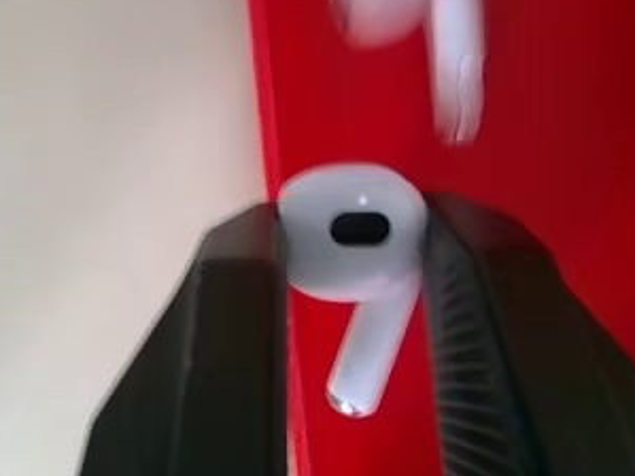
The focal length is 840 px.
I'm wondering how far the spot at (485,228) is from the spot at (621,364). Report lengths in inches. 0.8
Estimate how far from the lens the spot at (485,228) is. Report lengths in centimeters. 8.3
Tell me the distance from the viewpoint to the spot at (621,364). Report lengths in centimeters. 6.7
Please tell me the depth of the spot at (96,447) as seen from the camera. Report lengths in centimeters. 6.7
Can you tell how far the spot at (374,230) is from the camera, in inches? 3.8
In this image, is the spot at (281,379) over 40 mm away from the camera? yes
